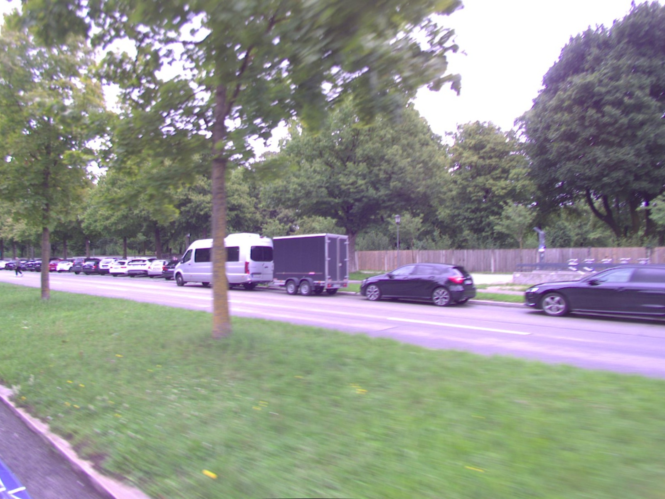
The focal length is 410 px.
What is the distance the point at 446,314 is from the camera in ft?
38.3

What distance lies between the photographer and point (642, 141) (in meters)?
26.8

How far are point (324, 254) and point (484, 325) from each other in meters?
8.60

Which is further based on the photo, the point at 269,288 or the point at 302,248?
the point at 269,288

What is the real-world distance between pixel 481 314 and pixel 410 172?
11.8 metres

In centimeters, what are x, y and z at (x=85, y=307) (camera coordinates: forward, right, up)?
(1058, -649, -149)

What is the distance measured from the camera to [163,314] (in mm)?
9598

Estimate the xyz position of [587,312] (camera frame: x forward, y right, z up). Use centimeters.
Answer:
(1125, 669, -161)

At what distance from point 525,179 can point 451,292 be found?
2472cm

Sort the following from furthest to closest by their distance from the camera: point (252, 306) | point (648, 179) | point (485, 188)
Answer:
point (485, 188)
point (648, 179)
point (252, 306)

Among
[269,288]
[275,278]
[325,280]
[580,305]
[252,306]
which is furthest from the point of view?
[269,288]

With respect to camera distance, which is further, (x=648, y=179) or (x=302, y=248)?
(x=648, y=179)

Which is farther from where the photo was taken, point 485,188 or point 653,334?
point 485,188

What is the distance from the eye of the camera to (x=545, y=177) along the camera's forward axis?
34211 millimetres

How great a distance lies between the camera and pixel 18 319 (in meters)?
8.49

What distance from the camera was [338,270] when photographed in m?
17.8

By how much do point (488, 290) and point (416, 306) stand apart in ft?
17.3

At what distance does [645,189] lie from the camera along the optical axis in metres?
28.3

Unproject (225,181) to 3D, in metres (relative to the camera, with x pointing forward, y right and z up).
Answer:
(6.99, -1.82, 1.13)

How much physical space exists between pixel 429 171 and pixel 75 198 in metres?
19.1

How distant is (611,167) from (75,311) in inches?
1230

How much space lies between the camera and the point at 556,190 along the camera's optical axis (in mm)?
34140

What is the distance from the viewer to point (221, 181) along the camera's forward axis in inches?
229
